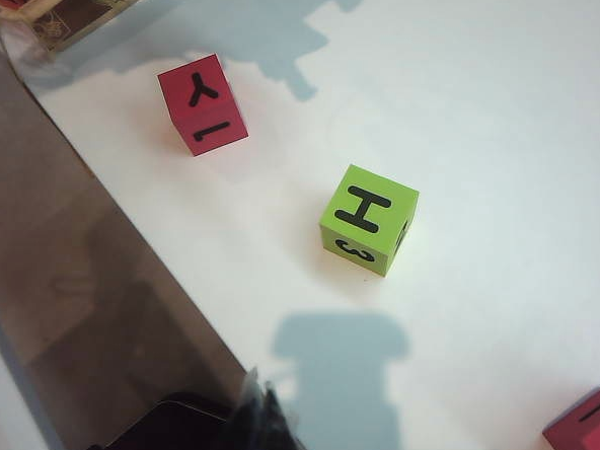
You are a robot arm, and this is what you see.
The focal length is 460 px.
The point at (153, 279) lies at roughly 118 cm from the camera.
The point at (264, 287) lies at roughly 34 cm from the camera.
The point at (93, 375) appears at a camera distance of 110 cm.
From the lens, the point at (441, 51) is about 41 cm away.
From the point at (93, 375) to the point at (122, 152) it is 88 cm.
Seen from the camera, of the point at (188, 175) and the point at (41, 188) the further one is the point at (41, 188).
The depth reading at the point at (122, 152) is 41 cm.
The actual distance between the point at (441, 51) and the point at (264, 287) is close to 26 cm.
